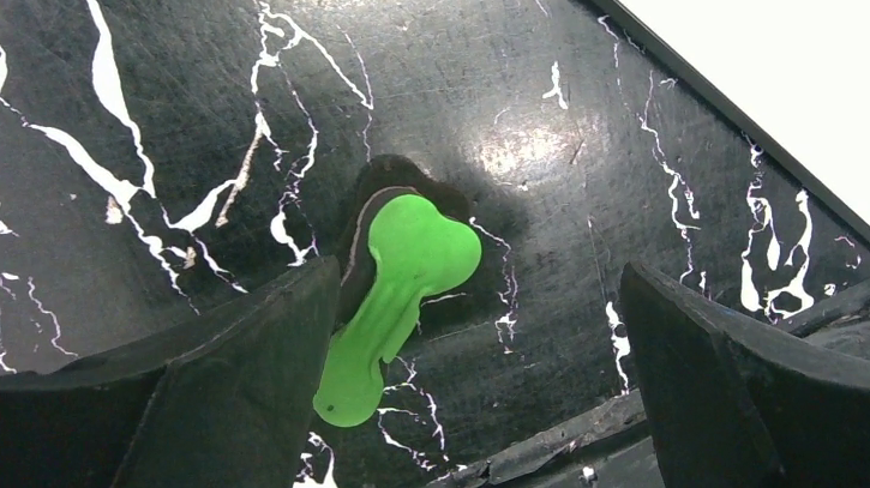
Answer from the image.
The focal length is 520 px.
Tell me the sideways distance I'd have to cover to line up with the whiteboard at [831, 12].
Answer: Probably 129 mm right.
